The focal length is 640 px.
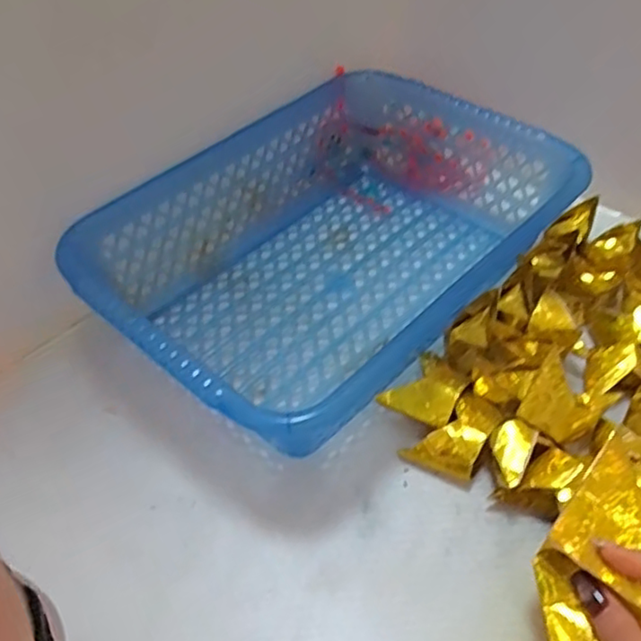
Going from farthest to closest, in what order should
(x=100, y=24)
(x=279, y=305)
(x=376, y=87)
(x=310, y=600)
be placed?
(x=376, y=87)
(x=279, y=305)
(x=310, y=600)
(x=100, y=24)

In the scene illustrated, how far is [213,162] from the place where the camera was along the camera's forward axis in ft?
1.56

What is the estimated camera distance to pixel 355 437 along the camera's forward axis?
0.41 metres

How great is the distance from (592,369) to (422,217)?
194 millimetres

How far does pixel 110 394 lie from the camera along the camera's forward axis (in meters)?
0.43

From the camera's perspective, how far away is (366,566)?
350 millimetres

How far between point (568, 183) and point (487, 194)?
8.7 centimetres

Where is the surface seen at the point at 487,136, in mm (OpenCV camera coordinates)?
(134, -147, 505)

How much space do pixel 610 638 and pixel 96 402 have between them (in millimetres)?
321

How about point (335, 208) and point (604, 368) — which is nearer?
point (604, 368)

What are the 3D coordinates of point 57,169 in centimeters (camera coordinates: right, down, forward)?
(-13.9, -8.0, 34.0)

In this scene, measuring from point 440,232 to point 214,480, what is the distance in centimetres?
27.2

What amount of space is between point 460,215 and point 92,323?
0.31 metres

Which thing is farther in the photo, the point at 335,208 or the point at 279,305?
the point at 335,208

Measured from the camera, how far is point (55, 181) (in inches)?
13.75

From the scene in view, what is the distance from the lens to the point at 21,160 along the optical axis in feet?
1.05

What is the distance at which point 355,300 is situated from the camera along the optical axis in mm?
481

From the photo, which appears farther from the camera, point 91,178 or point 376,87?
point 376,87

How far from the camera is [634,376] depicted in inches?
16.21

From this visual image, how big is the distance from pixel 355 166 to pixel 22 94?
0.36 m

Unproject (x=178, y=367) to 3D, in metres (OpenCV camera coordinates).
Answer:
(-0.077, 0.025, 0.345)

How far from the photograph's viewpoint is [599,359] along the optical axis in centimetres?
41.7

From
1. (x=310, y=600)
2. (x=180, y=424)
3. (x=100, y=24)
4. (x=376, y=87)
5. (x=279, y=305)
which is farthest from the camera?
(x=376, y=87)
